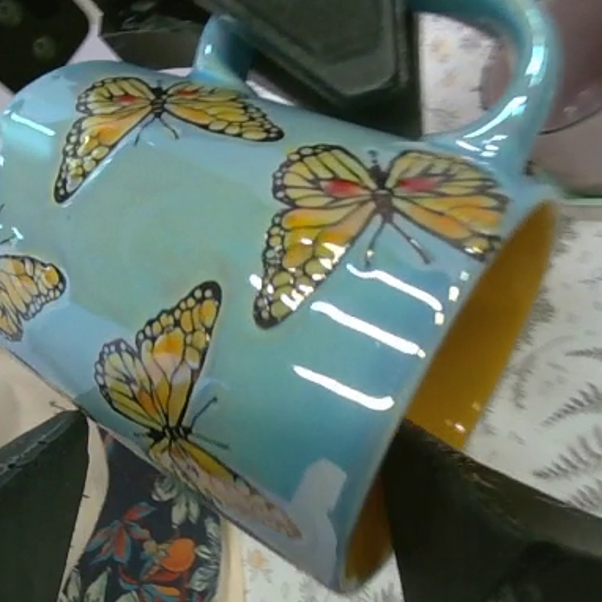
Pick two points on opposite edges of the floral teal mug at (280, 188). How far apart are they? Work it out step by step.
Real span ≈ 12.0 cm
Edge pixels: (96, 61), (509, 347)
Span in pixels = √((509 - 96)² + (347 - 61)²) = 502 px
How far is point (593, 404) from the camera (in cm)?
33.5
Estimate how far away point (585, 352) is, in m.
0.346
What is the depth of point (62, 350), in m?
0.118
